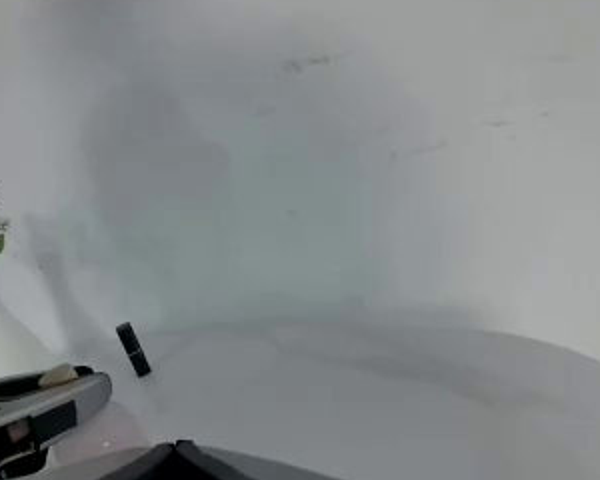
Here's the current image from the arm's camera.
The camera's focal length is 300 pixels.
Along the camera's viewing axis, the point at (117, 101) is 37 centimeters out.
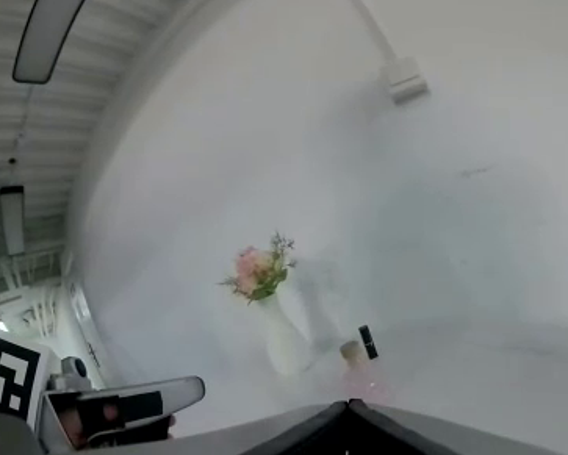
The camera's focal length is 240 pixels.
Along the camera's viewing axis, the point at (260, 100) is 73 centimeters out.
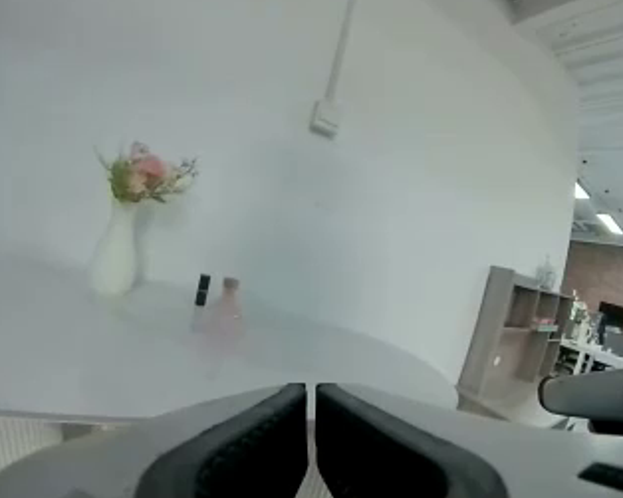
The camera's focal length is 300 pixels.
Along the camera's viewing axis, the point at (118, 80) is 62 centimeters out.
